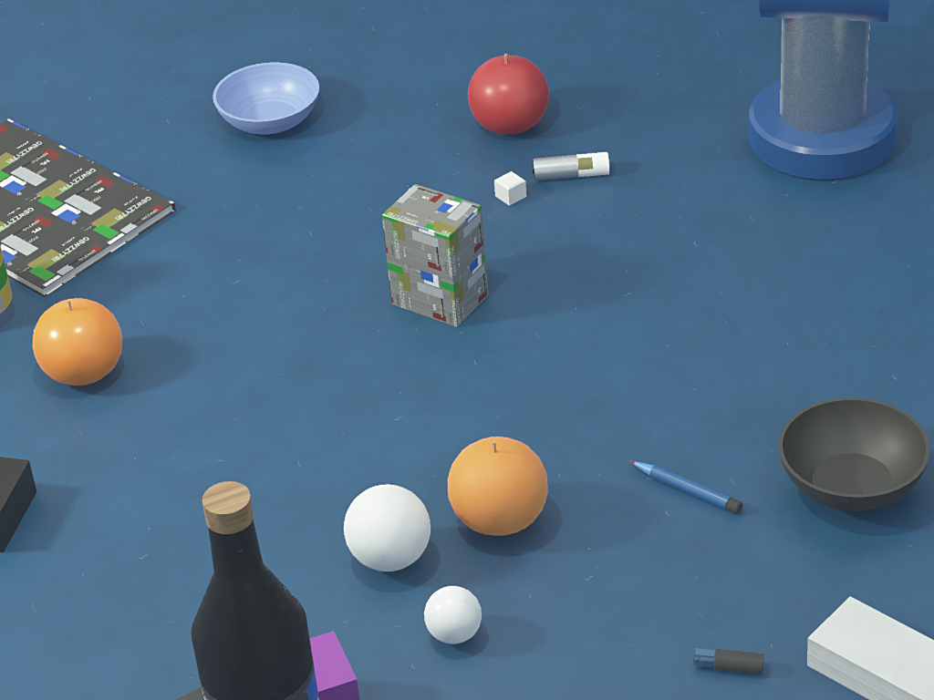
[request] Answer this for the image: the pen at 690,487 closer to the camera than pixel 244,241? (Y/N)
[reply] Y
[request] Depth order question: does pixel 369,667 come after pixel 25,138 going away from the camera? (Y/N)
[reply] N
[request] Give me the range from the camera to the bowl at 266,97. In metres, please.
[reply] 2.40m
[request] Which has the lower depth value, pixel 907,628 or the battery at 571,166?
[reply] Pixel 907,628
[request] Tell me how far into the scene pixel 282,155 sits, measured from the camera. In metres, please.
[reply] 2.34m
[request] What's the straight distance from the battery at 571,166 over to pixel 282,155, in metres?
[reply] 0.28m
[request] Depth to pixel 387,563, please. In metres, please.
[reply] 1.85m
